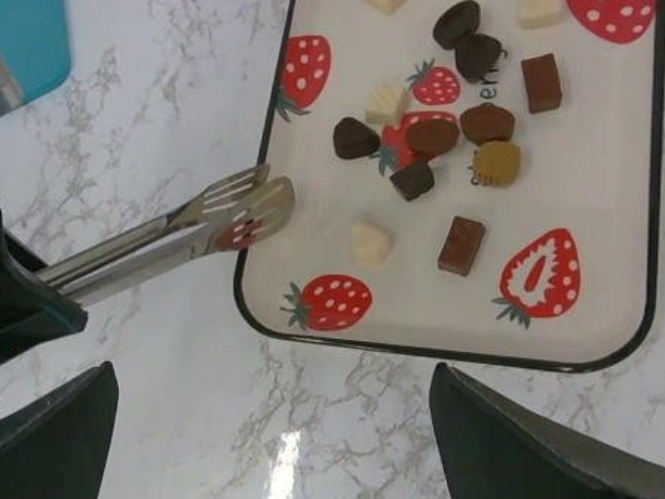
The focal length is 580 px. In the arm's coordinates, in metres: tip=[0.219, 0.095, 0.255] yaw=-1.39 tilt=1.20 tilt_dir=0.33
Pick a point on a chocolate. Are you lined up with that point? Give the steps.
Chocolate: at (432, 137)
Spot straight below the gripper: (413, 439)
Gap right in the picture ~ 0.032 m
Gap up in the picture ~ 0.201 m
Picture right, in the arm's axes = (cos(yaw), sin(yaw)) = (cos(-1.39), sin(-1.39)) = (0.180, -0.984)
Picture up, in the arm's axes = (-sin(yaw), cos(yaw)) = (0.984, 0.180)
Move = gap right * picture right + gap up * picture up = 0.032 * (0.180, -0.984) + 0.201 * (0.984, 0.180) = (0.204, 0.005) m
New position = tip + move = (0.219, 0.095) + (0.204, 0.005) = (0.423, 0.100) m
Distance to move = sqrt(0.204**2 + 0.005**2) = 0.204 m
Lined up (within 0.02 m)? 0.204 >= 0.02, so no
